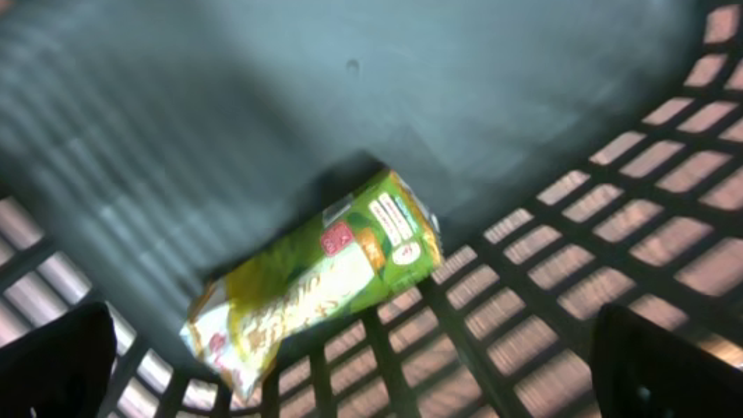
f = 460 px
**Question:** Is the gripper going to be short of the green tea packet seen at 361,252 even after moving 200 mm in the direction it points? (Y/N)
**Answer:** N

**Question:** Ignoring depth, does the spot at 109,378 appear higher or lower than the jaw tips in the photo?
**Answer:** lower

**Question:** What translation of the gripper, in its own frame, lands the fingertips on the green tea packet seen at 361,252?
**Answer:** right: 8 mm, down: 56 mm, forward: 102 mm

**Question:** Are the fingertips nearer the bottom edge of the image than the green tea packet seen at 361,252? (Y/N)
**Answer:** Y

